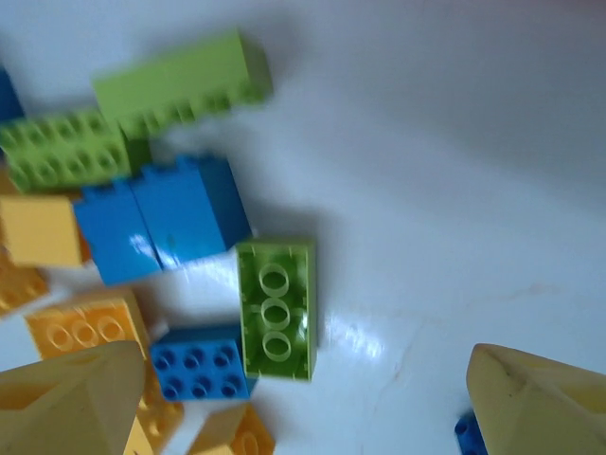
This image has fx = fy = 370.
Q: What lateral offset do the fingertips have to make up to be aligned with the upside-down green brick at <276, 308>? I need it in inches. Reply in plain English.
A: The sideways correction needed to align the end effector with the upside-down green brick at <276, 308> is 0.5 in to the left.
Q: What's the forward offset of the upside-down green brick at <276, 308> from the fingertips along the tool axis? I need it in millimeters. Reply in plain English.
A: The approach depth from the fingertips to the upside-down green brick at <276, 308> is about 65 mm.
